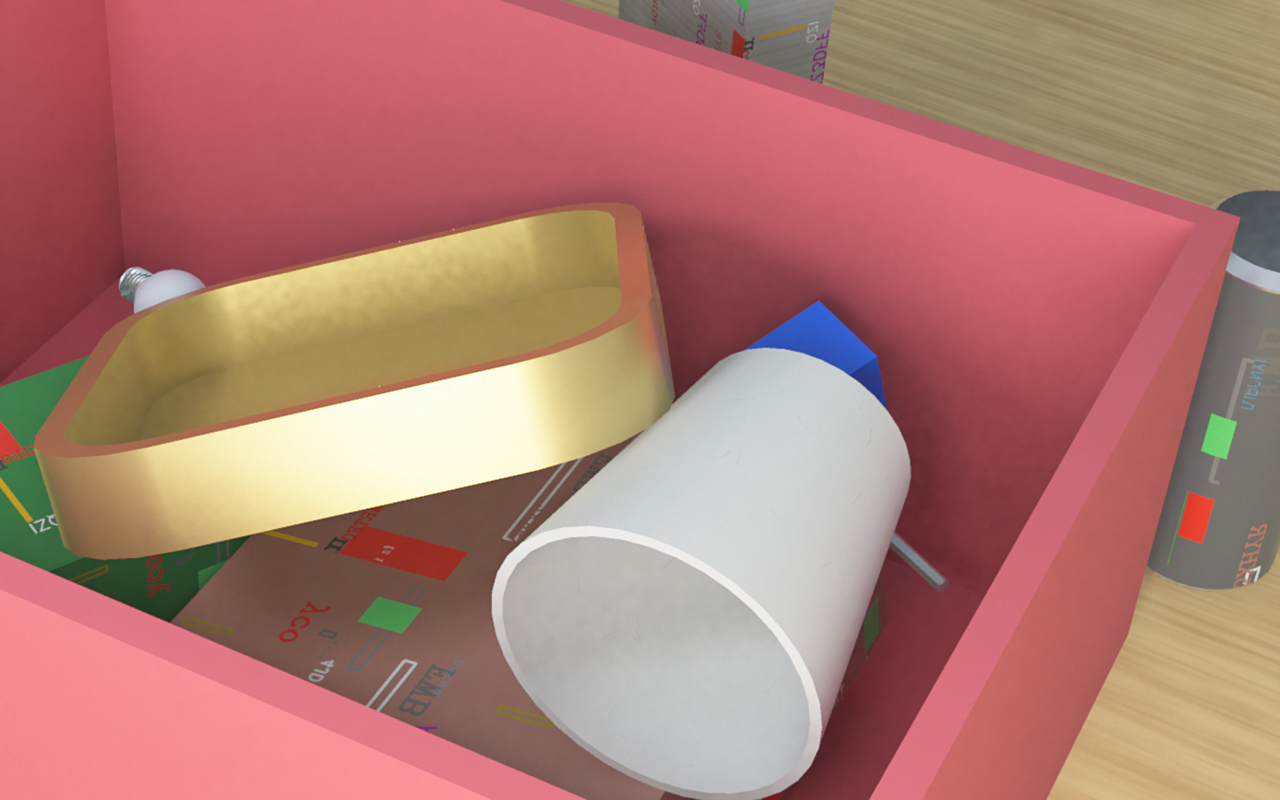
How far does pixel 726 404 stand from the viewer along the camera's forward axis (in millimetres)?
649

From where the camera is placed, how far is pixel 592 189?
830 millimetres

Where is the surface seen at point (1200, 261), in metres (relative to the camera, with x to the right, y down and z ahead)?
(0.158, -0.039, 0.721)

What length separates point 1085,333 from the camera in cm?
77.4

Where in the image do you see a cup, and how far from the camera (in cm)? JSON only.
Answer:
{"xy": [671, 639], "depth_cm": 68.2}

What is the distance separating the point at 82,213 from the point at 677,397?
227 millimetres

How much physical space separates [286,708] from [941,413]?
12.25 inches

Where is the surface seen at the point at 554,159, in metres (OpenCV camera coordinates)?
(-0.028, -0.078, 0.830)

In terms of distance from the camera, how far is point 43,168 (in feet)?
2.889

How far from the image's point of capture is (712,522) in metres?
0.608

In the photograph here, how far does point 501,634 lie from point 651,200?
0.706 ft

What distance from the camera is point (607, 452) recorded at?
778 mm

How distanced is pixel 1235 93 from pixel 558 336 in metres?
0.473

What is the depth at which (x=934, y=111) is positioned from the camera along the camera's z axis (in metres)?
1.083

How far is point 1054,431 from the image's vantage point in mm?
801

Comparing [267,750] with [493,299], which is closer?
[267,750]

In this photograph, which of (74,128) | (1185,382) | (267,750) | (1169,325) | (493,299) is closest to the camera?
(267,750)

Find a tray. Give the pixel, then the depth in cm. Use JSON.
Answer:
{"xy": [351, 350], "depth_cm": 78.8}

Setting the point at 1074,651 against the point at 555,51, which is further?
the point at 555,51
